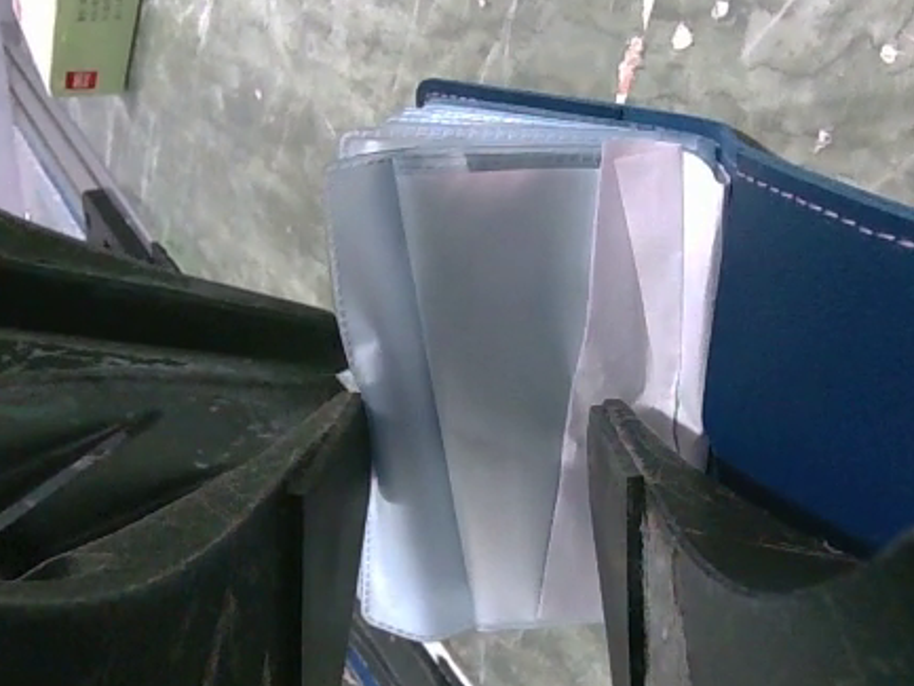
Input: Distance from the jaw tips to the red label @ (81, 79) along the approach axis? No need to be exact.
Output: About 225mm.
Input: Looking at the gripper, is the red label @ (81, 79) off to its left or its right?
Output: Left.
